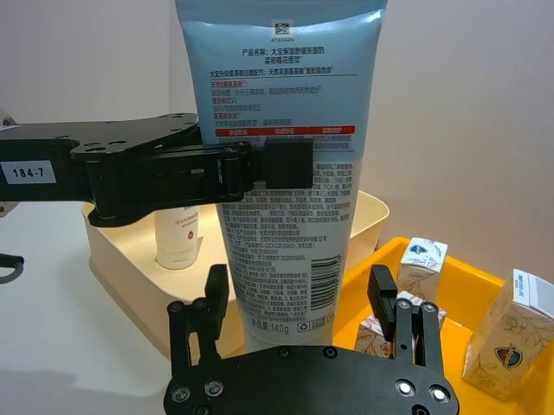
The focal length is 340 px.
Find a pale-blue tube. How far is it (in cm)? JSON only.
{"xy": [281, 68], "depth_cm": 11.1}
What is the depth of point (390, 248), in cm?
38.8
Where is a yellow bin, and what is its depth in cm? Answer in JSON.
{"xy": [468, 290], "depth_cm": 36.9}
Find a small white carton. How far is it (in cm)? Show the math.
Location: (421, 261)
Edge pixels: (401, 263), (439, 272)
Size in the image = sqrt((439 - 401)**2 + (272 - 263)**2) = 39 px
Real size ~ 3.2 cm
Distance = focal length * real size / size in the image = 340 * 3.2 / 39 = 27.9 cm
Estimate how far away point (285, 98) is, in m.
0.113
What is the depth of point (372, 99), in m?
0.473
